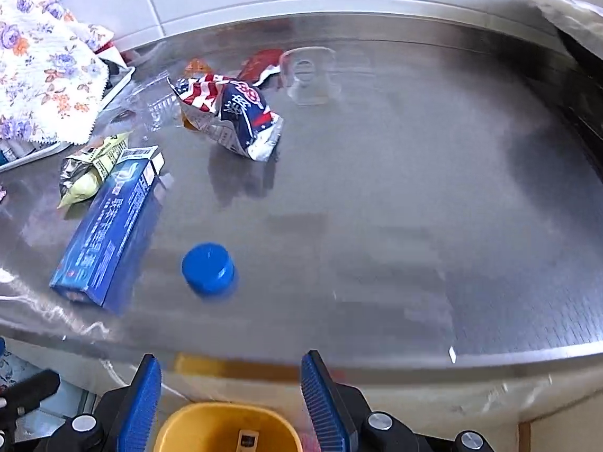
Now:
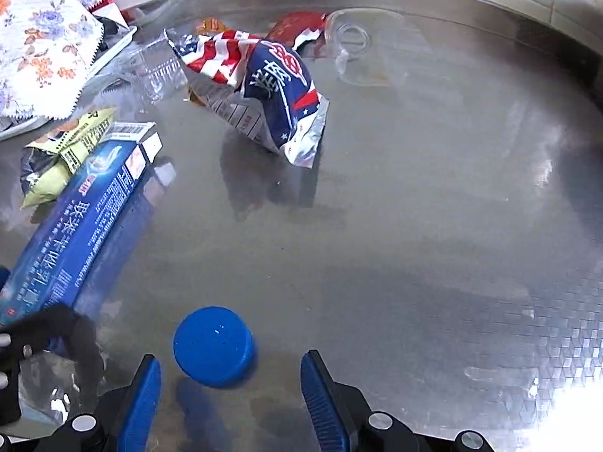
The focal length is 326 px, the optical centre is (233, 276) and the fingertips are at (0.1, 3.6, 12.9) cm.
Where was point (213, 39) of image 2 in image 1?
[199, 81]
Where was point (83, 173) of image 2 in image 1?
[112, 181]
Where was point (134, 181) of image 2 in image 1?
[148, 186]
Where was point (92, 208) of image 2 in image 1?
[124, 203]
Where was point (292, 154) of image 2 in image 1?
[254, 154]
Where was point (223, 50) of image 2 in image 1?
[205, 88]
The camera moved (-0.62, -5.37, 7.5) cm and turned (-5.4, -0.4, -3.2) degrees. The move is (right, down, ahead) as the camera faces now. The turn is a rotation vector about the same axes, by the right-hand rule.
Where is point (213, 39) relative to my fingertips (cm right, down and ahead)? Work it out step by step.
Same point in image 1: (199, 81)
Lens distortion: too large to triangulate
Depth by eye: about 14.5 cm
Right of the camera: about -1.1 cm
Down from the camera: about -13.2 cm
From the fingertips = (right, down, depth) - fingertips = (-1.1, -13.2, 14.5) - (0.1, 3.6, 12.9) = (-1.2, -16.8, 1.6) cm
Between the fingers? no
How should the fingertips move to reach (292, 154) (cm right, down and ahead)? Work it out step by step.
Same point in image 1: (254, 154)
Lens distortion: small
Without the rotation = (254, 154) rotated by (5.4, 0.4, 3.2) degrees = (265, 119)
Shift in y = 119 - 154 = -35 px
Pixels from centre = 119 - 276 = -157 px
Depth = (focal length * move down - pixels from centre * move ahead) / shift = (326 * (-5.37) - (-157) * 7.5) / (-35) = (-1750.62 - (-1177.5)) / (-35) = -573.12 / (-35) = 16.4 cm
Right of the camera: about 3.1 cm
Down from the camera: about -6.5 cm
From the fingertips = (right, down, depth) - fingertips = (3.1, -6.5, 16.4) - (0.1, 3.6, 12.9) = (3.0, -10.1, 3.5) cm
Between the fingers? no
